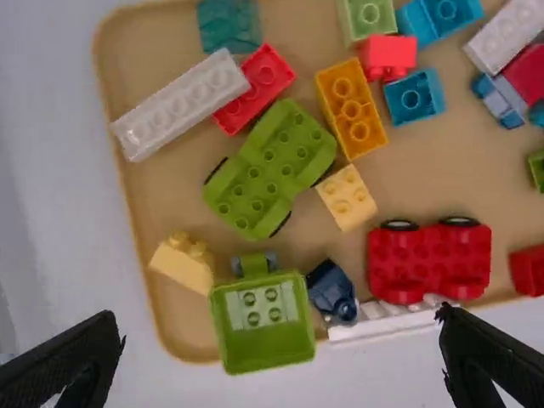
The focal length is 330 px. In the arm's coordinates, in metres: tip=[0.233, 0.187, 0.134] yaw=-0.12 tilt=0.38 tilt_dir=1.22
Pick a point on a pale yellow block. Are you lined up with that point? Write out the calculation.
Pale yellow block: pixel (344, 193)
Spot straight below the gripper: (262, 241)
Error right in the picture ~ 0.060 m
Error up in the picture ~ 0.032 m
Picture right, in the arm's axes = (cos(yaw), sin(yaw)) = (cos(-0.12), sin(-0.12)) = (0.993, -0.120)
Picture up, in the arm's axes = (-sin(yaw), cos(yaw)) = (0.120, 0.993)
Move = error right * picture right + error up * picture up = 0.060 * (0.993, -0.120) + 0.032 * (0.120, 0.993) = (0.063, 0.025) m
Target = tip + move = (0.233, 0.187) + (0.063, 0.025) = (0.296, 0.212) m
Distance to move = sqrt(0.063**2 + 0.025**2) = 0.068 m
Lined up (within 0.02 m)? 0.068 >= 0.02, so no
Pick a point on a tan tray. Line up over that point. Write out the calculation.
Tan tray: pixel (452, 161)
Spot straight below the gripper: (262, 241)
Error right in the picture ~ 0.153 m
Error up in the picture ~ 0.056 m
Picture right, in the arm's axes = (cos(yaw), sin(yaw)) = (cos(-0.12), sin(-0.12)) = (0.993, -0.120)
Picture up, in the arm's axes = (-sin(yaw), cos(yaw)) = (0.120, 0.993)
Move = error right * picture right + error up * picture up = 0.153 * (0.993, -0.120) + 0.056 * (0.120, 0.993) = (0.159, 0.037) m
Target = tip + move = (0.233, 0.187) + (0.159, 0.037) = (0.392, 0.224) m
Distance to move = sqrt(0.159**2 + 0.037**2) = 0.163 m
Lined up to begin with (within 0.02 m)? 0.163 >= 0.02, so no
